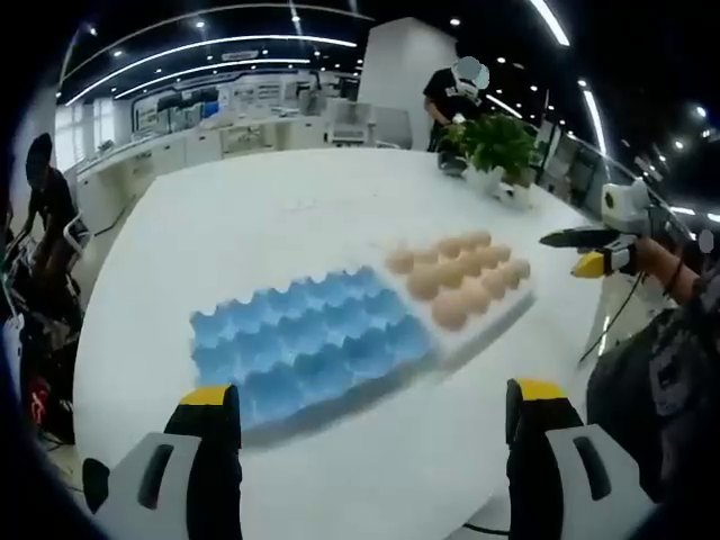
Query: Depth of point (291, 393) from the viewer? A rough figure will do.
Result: 18 cm
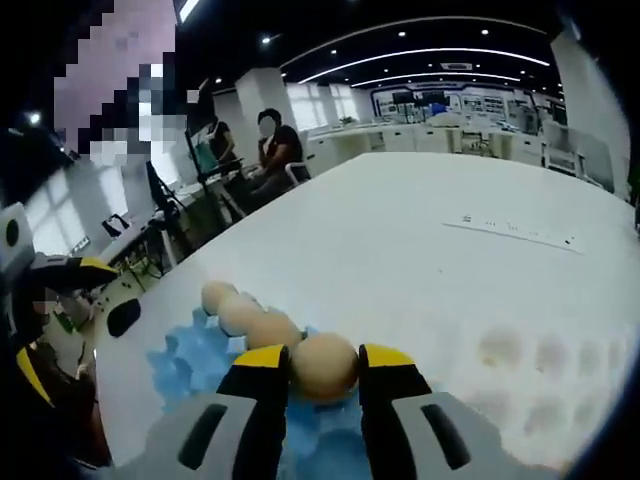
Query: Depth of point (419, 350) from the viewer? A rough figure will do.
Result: 15 cm
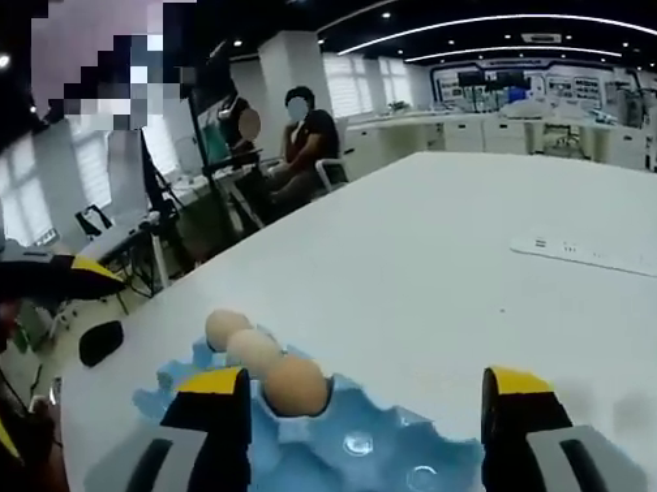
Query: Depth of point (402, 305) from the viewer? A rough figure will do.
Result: 26 cm
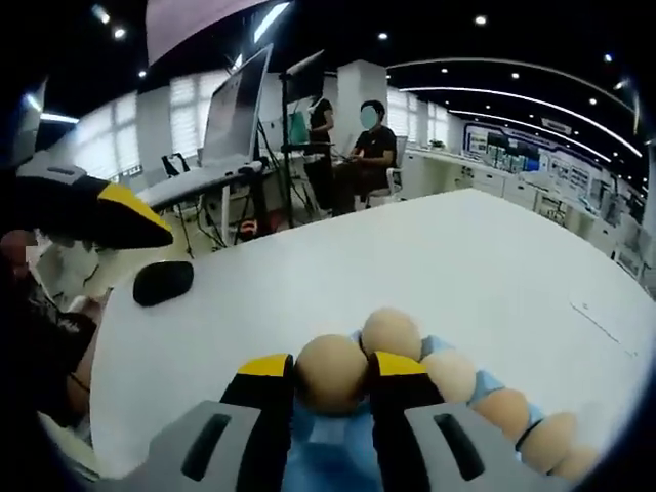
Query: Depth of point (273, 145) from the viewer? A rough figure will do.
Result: 365 cm
